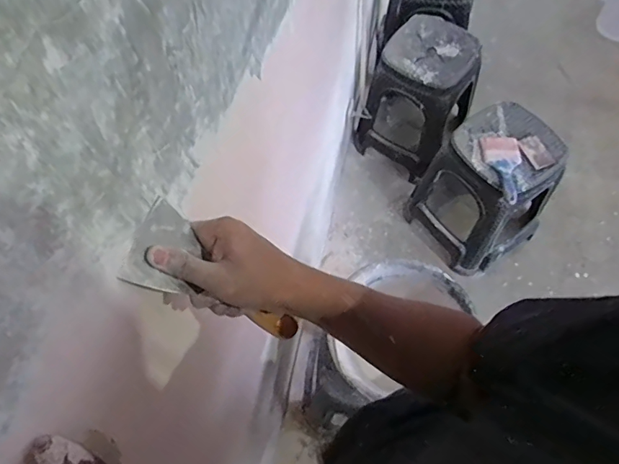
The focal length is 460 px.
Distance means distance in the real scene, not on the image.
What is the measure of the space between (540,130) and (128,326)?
1.327 meters

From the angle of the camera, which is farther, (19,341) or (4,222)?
(19,341)

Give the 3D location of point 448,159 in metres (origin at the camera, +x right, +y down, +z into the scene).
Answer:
(0.424, -0.220, 1.395)

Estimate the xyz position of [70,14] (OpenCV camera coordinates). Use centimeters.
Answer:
(-12.4, -11.3, 23.7)

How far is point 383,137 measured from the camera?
5.777ft

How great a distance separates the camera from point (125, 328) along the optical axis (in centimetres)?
36.4

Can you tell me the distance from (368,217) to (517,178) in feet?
1.938

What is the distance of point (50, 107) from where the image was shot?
237 mm

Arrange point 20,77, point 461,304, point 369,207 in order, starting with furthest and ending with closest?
point 369,207, point 461,304, point 20,77

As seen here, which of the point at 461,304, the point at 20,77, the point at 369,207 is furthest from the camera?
the point at 369,207

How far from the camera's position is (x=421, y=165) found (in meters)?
1.788

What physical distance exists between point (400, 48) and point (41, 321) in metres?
1.494

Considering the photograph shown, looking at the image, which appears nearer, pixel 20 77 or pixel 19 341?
pixel 20 77

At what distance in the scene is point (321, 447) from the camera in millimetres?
1397

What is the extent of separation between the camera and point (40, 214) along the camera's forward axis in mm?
245

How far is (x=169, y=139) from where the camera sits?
0.368 metres

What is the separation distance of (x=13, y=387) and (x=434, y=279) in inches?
32.97

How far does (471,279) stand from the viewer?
1.671 metres

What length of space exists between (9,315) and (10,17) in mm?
144

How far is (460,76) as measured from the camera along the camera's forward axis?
142.6 cm

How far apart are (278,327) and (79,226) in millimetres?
208

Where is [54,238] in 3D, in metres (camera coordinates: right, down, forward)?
(-0.145, 0.004, 0.260)

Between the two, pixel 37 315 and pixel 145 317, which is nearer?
pixel 37 315
